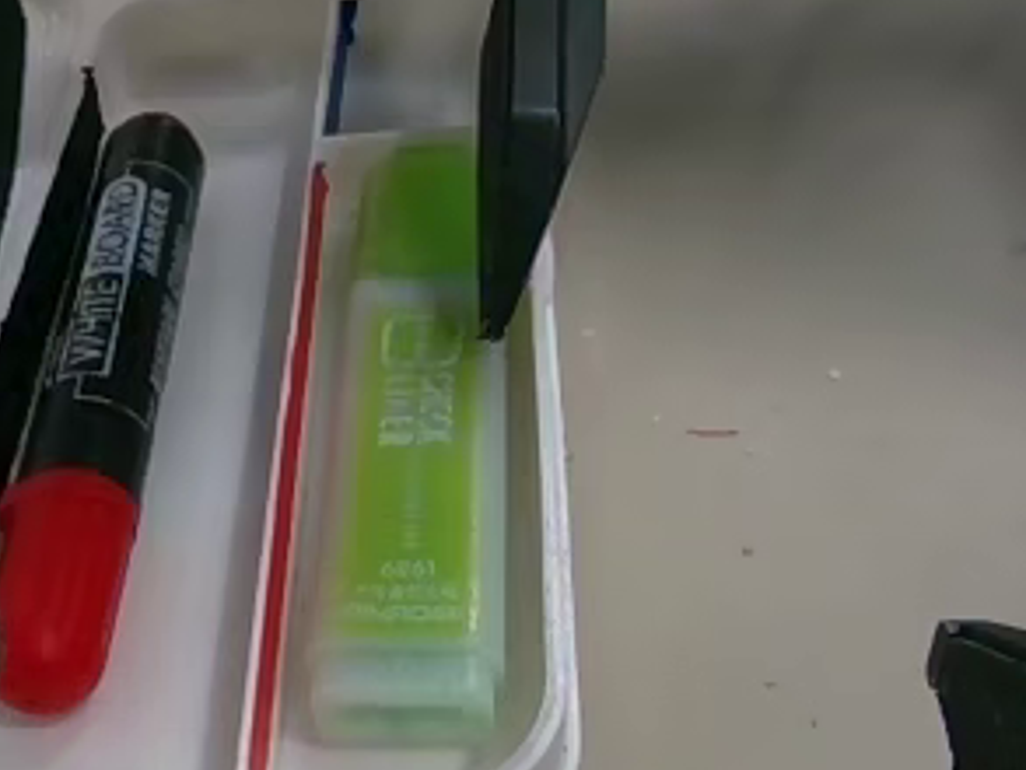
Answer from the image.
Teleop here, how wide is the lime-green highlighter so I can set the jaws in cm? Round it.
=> approx. 2 cm
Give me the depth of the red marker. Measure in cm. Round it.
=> approx. 20 cm
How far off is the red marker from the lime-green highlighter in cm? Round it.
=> approx. 5 cm
